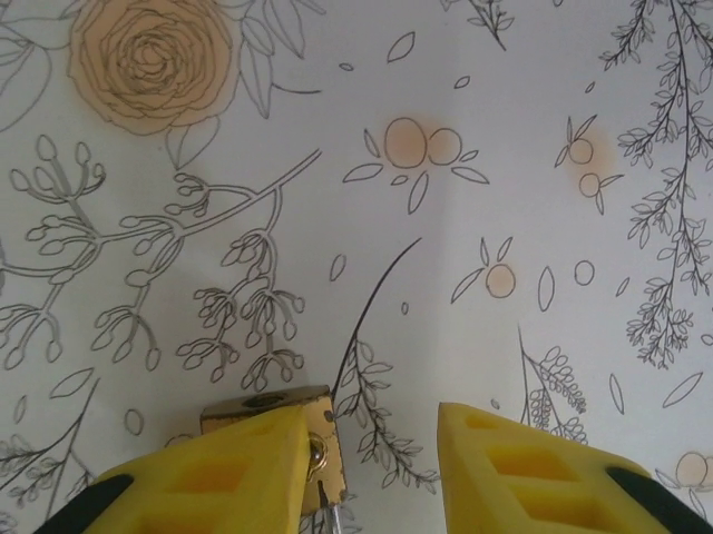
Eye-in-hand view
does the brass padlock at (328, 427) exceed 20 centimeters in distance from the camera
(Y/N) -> N
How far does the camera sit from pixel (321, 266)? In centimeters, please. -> 10.8 centimeters
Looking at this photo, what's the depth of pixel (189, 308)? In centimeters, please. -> 10.5 centimeters
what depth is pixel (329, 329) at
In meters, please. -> 0.108 meters
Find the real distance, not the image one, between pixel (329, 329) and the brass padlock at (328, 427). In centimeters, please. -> 2.3 centimeters
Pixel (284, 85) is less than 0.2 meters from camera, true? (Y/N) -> Y
